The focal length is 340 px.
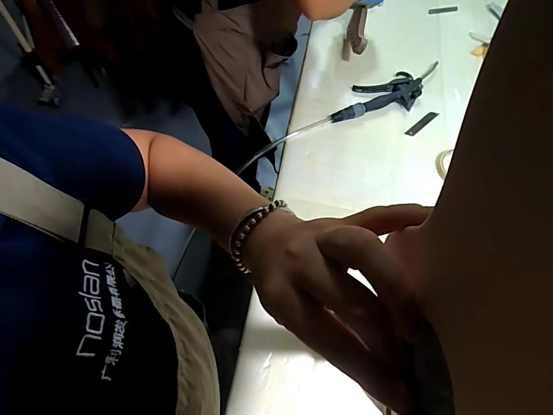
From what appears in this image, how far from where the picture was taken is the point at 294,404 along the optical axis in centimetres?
48.0

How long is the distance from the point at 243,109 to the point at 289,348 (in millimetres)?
571

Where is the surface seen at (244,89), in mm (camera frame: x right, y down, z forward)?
(-73, -269, 774)

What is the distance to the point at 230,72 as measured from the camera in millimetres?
724

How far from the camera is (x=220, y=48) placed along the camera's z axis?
26.79 inches

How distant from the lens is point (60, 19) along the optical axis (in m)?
1.61

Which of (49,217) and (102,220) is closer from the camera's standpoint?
(49,217)

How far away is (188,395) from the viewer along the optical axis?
0.22 m

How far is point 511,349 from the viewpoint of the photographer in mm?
156

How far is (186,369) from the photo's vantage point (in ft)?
0.75

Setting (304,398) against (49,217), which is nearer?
(49,217)

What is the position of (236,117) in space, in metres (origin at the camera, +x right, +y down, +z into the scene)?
(-0.105, -0.235, 0.880)

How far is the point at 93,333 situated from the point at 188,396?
2.98 inches

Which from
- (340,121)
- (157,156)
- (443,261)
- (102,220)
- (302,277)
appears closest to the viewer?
(443,261)

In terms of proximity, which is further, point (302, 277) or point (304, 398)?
point (304, 398)

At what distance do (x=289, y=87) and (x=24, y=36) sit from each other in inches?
45.49

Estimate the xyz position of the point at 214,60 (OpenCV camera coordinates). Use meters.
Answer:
(-0.130, -0.305, 0.706)

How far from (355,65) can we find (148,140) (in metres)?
0.61

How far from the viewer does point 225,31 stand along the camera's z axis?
67.2 cm

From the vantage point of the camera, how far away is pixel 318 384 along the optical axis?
49.5cm

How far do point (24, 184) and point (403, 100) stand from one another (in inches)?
27.56

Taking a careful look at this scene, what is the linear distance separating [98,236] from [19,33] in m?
1.69

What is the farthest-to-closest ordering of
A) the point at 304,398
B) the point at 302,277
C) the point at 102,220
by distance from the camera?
the point at 304,398 > the point at 102,220 > the point at 302,277
